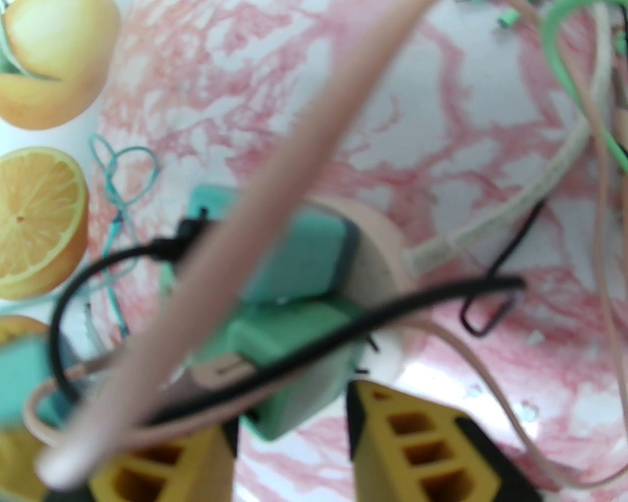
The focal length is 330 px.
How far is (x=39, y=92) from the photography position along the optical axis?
356mm

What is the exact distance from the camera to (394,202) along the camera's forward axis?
0.135m

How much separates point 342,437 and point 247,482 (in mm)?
146

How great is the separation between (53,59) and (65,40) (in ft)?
0.119

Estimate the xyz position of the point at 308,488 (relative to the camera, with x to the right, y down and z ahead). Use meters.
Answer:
(0.010, 0.181, 0.180)

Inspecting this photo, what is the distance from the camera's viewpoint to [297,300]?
10.9cm

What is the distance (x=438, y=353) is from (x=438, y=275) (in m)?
0.034

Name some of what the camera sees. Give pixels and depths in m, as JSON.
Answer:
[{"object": "socket", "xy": [380, 238], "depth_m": 0.117}]

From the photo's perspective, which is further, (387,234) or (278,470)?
(278,470)

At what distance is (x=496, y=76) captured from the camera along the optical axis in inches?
3.85

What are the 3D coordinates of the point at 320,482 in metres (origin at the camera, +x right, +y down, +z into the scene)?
(0.017, 0.166, 0.173)

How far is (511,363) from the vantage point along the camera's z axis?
4.01 inches

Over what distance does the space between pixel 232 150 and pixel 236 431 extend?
16.4 centimetres

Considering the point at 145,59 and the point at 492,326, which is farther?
the point at 145,59

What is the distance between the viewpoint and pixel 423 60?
11.7 cm

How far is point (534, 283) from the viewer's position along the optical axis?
0.317 ft

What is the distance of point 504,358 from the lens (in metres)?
0.104

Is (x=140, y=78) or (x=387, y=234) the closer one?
(x=387, y=234)
